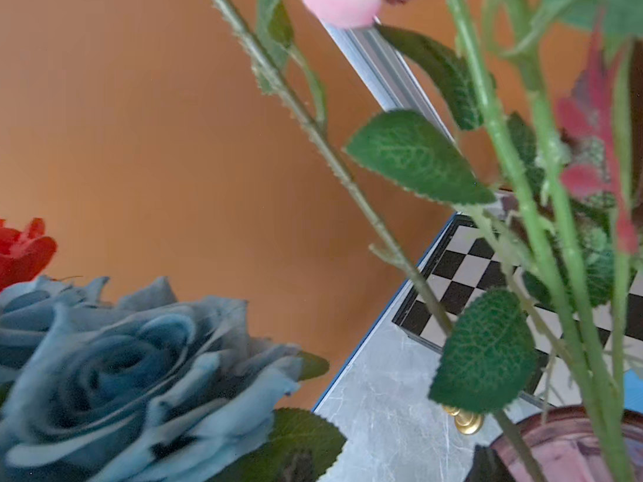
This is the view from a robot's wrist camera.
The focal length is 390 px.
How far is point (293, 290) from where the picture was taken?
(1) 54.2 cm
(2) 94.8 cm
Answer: 1
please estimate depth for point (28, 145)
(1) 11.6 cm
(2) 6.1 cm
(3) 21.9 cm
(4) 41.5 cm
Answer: 4
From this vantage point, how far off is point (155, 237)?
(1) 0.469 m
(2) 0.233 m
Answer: 1
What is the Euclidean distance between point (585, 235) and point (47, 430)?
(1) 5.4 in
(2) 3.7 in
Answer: 1
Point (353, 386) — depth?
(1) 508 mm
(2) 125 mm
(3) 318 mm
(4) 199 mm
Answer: 1
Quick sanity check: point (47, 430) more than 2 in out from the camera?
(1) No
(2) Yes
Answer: 2
